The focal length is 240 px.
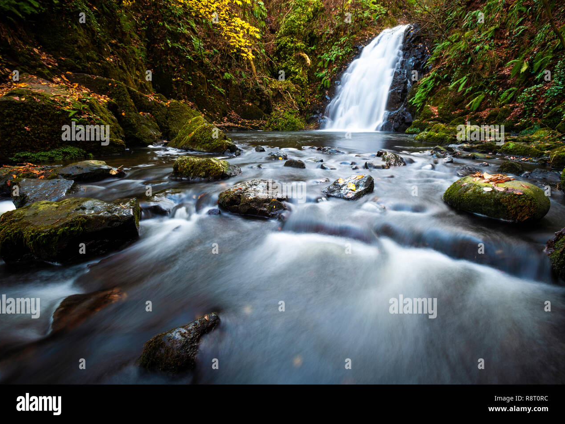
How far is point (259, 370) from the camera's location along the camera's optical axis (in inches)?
70.0

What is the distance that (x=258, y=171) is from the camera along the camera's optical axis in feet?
19.9

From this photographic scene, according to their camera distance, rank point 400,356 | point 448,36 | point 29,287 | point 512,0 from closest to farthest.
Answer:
point 400,356, point 29,287, point 512,0, point 448,36

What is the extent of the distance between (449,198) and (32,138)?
8840 mm

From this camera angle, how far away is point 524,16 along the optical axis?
33.3 feet

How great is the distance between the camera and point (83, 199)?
2.94 metres

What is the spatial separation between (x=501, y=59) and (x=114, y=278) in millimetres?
15270

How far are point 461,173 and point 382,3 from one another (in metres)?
22.1

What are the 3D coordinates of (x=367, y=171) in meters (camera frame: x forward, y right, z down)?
(6.06, 2.12, -1.01)

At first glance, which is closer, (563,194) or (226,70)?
(563,194)

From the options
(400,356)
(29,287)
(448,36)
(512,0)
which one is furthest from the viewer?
(448,36)

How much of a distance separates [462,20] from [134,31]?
1676 cm

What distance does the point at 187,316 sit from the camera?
7.11 feet

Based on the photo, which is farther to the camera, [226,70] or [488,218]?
[226,70]

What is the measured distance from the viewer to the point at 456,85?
11.4 meters

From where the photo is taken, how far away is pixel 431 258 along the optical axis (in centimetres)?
299

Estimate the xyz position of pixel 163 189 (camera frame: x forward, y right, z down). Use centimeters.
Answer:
(469, -230, -44)

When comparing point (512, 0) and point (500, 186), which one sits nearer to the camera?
point (500, 186)

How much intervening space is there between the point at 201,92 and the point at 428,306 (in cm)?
1534

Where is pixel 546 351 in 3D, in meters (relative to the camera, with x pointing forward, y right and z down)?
(1.78, 1.92, 1.02)

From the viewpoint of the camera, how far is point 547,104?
790cm

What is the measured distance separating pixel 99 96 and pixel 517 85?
14614mm

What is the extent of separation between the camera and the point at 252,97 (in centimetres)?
1649
